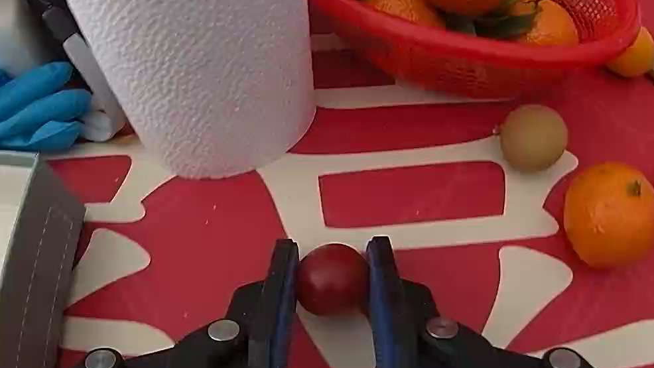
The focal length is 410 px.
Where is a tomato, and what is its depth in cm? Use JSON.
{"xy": [331, 280], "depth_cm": 10.3}
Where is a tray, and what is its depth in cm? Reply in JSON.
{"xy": [28, 262], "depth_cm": 9.6}
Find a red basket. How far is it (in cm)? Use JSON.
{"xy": [473, 50], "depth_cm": 11.2}
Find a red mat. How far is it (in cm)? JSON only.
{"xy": [530, 329], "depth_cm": 11.0}
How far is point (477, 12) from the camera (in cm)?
13.8
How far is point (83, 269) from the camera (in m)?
0.126
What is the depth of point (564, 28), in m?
0.144
